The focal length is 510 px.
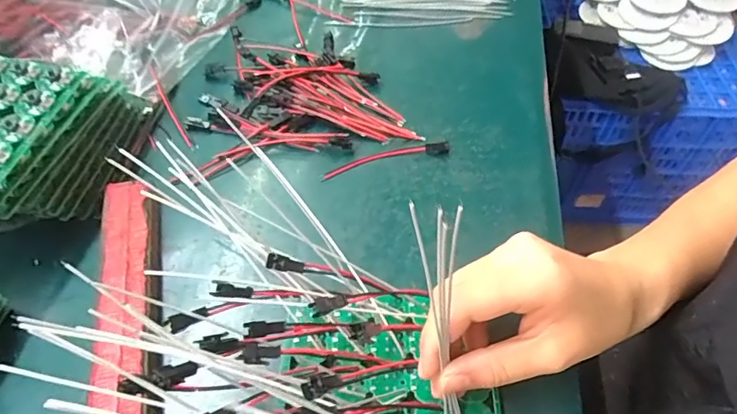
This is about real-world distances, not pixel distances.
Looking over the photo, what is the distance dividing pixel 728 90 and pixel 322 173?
3.118 ft

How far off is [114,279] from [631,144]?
96.9cm

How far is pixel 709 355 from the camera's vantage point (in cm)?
25.7

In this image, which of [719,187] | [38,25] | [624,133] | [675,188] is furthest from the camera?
[675,188]

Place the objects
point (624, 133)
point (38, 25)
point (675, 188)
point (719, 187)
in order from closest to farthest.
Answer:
point (719, 187) < point (38, 25) < point (624, 133) < point (675, 188)

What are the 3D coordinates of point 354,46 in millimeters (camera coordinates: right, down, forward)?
(-12, -148, 475)

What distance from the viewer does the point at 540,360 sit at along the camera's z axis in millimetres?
244

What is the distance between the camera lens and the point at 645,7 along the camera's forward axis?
40.27 inches

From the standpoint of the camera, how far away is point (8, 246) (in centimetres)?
33.4

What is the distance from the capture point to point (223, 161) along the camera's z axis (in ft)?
1.266

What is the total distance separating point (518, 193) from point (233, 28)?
11.76 inches

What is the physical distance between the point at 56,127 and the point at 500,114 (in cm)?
31.1

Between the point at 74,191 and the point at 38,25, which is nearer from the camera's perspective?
the point at 74,191

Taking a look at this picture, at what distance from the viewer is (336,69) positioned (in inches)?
17.09

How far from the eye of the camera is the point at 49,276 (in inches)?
13.38

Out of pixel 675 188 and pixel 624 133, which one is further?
pixel 675 188

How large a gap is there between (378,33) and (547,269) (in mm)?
327

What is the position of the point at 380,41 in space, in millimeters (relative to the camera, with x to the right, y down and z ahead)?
(12, -156, 481)

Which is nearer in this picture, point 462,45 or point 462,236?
point 462,236

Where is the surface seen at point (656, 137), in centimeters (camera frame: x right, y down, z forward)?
(57.4, -13.8, 97.5)

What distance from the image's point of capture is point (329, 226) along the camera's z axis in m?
0.362

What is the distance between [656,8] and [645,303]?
3.257 feet

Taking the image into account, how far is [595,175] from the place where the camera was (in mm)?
1078
